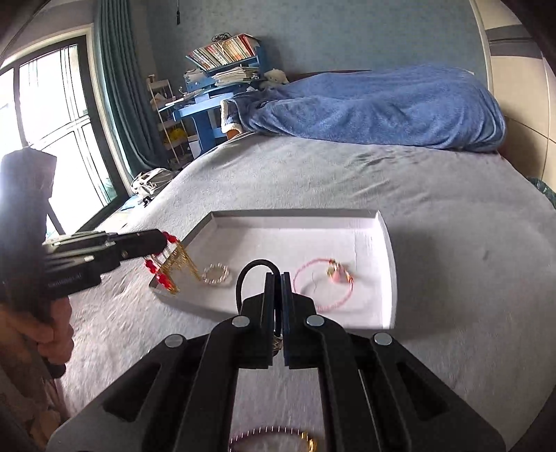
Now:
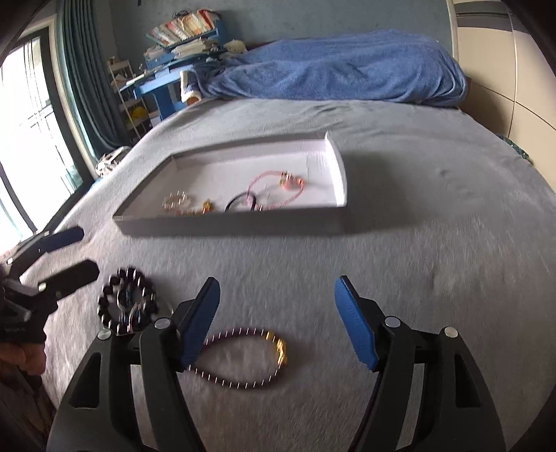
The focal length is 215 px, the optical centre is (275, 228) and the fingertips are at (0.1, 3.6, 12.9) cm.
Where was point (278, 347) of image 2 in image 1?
[310, 445]
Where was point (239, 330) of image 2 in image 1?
[277, 428]
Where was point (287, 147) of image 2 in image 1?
[336, 222]
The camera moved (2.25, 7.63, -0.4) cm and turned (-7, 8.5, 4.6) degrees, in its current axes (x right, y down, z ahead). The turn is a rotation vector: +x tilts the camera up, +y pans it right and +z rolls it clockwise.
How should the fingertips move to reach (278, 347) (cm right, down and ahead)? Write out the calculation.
In image 1: (310, 445)
Lens distortion: too large to triangulate
Depth ≈ 13.1 cm
Right of the camera ≈ 0.2 cm
Down from the camera ≈ 8.2 cm
Offset = (right, down, depth) − fingertips = (0.2, 8.2, 13.1) − (0.1, 3.6, 12.9) = (0.1, 4.6, 0.2) cm
Would closing now pinch that exact spot? no
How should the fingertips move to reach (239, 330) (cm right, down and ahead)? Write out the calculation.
In image 1: (277, 428)
Lens distortion: too large to triangulate
Depth ≈ 14.6 cm
Right of the camera ≈ -2.7 cm
Down from the camera ≈ 7.7 cm
Offset = (right, down, depth) − fingertips = (-2.7, 7.7, 14.6) − (0.1, 3.6, 12.9) = (-2.8, 4.1, 1.7) cm
Would closing now pinch that exact spot? no
